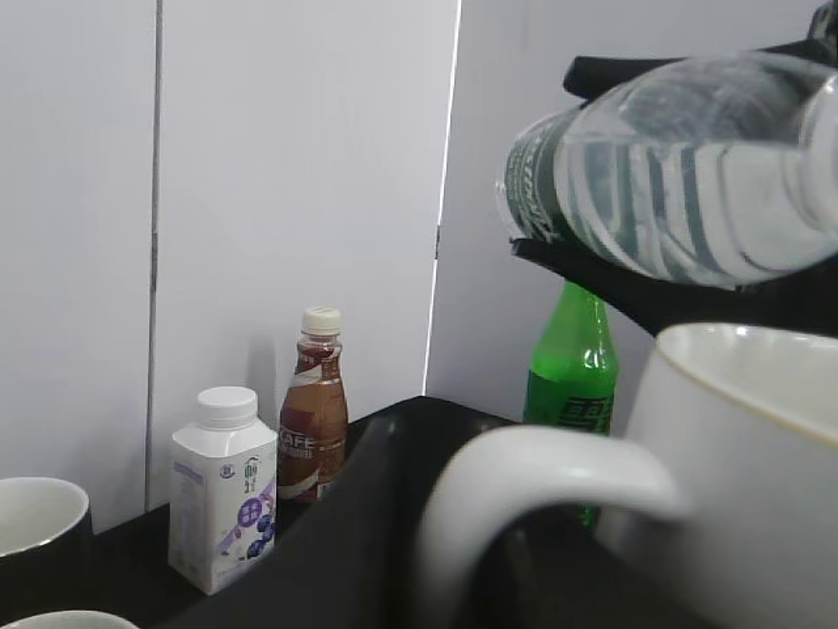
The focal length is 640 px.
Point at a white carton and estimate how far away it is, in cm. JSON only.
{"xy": [223, 485], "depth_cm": 41.3}
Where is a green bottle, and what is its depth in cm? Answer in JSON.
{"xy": [570, 372], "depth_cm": 44.5}
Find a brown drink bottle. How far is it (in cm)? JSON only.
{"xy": [313, 405], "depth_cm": 53.0}
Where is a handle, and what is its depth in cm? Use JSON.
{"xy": [551, 485], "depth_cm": 7.9}
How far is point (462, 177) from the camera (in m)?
0.82
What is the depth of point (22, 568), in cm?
30.7
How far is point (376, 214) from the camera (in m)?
0.71
